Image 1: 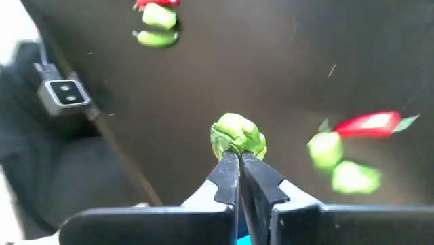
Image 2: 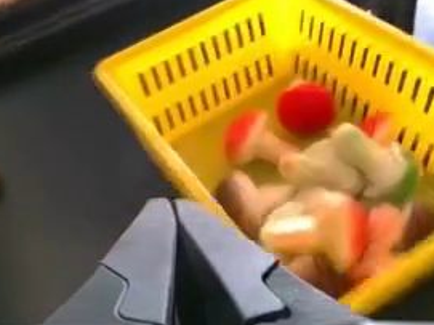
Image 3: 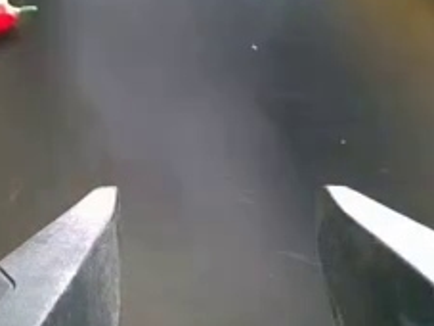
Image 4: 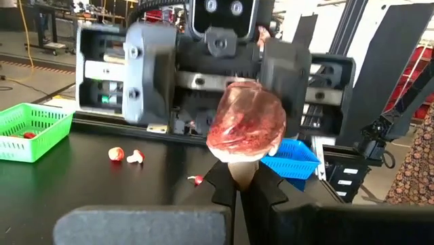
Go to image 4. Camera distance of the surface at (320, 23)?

The surface at (320, 23) sits about 330.1 centimetres away.

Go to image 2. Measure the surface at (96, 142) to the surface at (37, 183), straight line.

The distance is about 4.0 centimetres.

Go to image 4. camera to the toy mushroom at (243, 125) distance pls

Depth: 8.4 centimetres.

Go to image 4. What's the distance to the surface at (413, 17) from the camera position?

About 194.2 centimetres.

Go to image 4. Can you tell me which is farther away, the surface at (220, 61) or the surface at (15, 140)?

That's the surface at (15, 140).

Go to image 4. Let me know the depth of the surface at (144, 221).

Close to 3.4 centimetres.

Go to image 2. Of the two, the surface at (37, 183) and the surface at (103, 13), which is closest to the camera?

That's the surface at (37, 183).

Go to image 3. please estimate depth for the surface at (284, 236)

Roughly 25.8 centimetres from the viewpoint.

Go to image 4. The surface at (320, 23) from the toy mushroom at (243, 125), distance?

388.1 centimetres or so.

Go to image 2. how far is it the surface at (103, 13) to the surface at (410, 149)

About 21.6 centimetres, straight-line.

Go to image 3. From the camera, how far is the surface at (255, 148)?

Close to 28.6 centimetres.

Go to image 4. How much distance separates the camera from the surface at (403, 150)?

Roughly 308.6 centimetres.

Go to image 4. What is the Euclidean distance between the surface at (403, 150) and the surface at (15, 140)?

About 404.6 centimetres apart.

